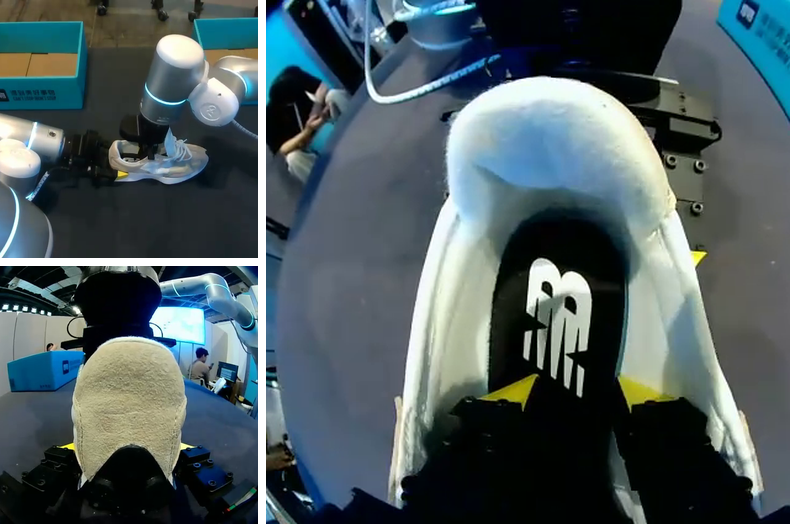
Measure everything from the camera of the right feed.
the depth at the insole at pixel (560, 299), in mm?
~104 mm.
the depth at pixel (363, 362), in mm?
~170 mm.
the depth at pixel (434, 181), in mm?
~195 mm.
